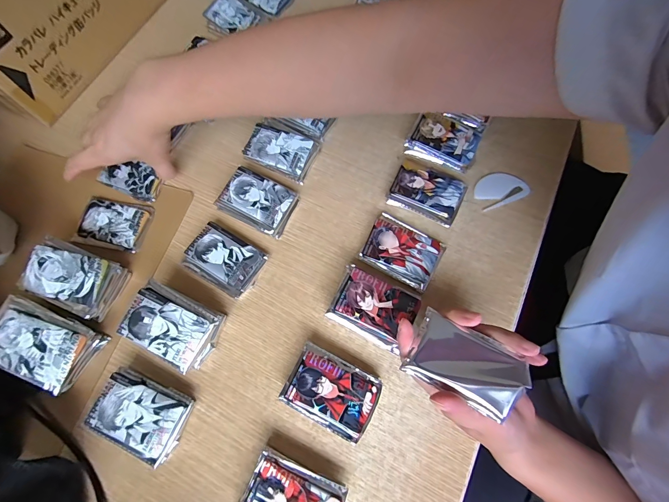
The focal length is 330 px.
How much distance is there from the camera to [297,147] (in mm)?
436

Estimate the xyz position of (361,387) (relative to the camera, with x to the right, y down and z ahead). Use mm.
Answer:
(28, 138, 333)

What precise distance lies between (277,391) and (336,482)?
4.11 inches

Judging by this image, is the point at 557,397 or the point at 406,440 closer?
the point at 406,440

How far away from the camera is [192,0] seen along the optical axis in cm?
57.2

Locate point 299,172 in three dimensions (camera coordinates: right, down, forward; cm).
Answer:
(-4.7, -10.4, 43.3)

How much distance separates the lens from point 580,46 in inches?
7.63

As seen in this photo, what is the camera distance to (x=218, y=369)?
0.367 m

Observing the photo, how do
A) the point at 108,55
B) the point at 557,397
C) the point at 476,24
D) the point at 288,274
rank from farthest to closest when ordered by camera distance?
the point at 108,55, the point at 557,397, the point at 288,274, the point at 476,24

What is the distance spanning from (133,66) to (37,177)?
23.4cm

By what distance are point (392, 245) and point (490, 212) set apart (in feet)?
0.468

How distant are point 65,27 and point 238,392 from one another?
21.55 inches

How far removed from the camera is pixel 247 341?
37.7 cm

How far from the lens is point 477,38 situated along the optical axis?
0.785 feet

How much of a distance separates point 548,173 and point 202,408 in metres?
0.523

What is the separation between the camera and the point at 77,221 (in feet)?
1.449

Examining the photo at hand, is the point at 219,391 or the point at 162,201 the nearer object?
the point at 219,391

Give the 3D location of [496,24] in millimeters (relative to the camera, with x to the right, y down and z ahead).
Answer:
(114, -160, 233)

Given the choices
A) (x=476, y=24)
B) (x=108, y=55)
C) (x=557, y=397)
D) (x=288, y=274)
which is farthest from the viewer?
(x=108, y=55)

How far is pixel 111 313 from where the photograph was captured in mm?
390

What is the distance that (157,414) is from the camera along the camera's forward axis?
1.076 ft

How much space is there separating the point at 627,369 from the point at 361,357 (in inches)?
10.93

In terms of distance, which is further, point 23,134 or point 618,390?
point 23,134
